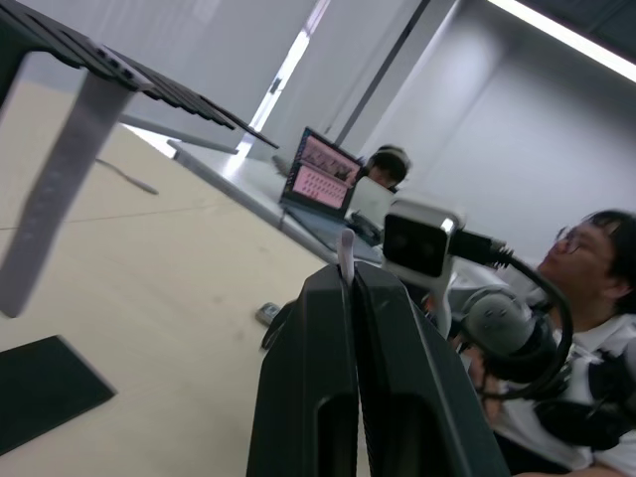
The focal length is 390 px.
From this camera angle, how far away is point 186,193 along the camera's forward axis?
63.1cm

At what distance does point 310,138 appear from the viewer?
107.4 cm

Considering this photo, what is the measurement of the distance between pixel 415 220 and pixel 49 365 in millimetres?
227

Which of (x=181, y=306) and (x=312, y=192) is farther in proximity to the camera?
(x=312, y=192)

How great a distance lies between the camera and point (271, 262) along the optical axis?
0.578m

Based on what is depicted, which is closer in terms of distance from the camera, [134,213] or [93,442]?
[93,442]

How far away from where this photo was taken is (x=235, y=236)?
58.6cm

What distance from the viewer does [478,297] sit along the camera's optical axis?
0.993 ft

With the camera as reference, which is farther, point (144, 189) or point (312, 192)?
point (312, 192)

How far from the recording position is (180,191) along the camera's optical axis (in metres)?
0.616

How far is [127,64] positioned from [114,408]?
0.188 metres

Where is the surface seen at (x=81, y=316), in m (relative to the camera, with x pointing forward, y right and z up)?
(0.267, -0.157, -0.056)

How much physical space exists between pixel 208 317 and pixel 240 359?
0.054 m

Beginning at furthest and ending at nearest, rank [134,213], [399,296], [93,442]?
1. [134,213]
2. [93,442]
3. [399,296]

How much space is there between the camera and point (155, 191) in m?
0.551

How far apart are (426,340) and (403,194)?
0.184 meters

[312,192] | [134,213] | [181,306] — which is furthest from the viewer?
[312,192]

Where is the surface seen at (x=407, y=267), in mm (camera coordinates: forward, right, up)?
(260, 66, -22)

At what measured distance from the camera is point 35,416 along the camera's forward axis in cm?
19.0

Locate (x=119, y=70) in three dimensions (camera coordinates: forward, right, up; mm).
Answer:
(118, -58, 51)

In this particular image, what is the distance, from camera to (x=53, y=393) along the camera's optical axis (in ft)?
0.674

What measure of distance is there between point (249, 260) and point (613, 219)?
3.059 ft

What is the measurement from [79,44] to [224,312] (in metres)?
0.297
